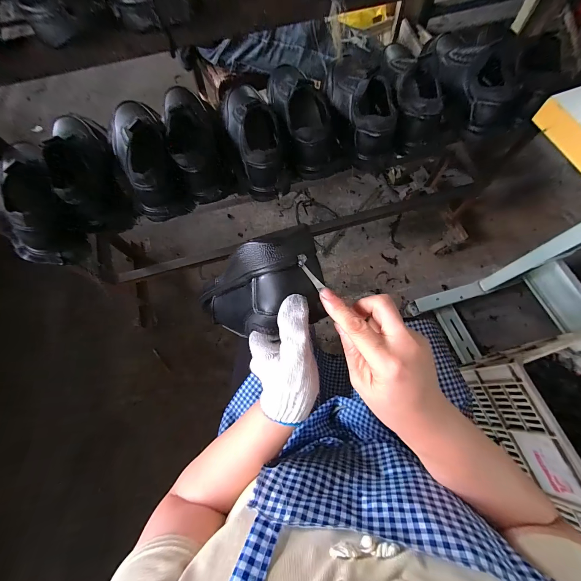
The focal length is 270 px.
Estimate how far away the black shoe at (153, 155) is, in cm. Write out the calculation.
Edge pixels: (123, 101), (169, 219)
Actual size across the view ≈ 23.3 cm
Size in pixels = √((169 − 123)² + (219 − 101)²) = 127 px
Depth = focal length × actual size / size in pixels = 270 × 23.3 / 127 = 49.5 cm
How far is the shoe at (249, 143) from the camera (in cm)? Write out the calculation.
Edge pixels: (236, 86), (277, 197)
Actual size across the view ≈ 22.0 cm
Size in pixels = √((277 − 236)² + (197 − 86)²) = 118 px
Depth = focal length × actual size / size in pixels = 270 × 22.0 / 118 = 50.3 cm
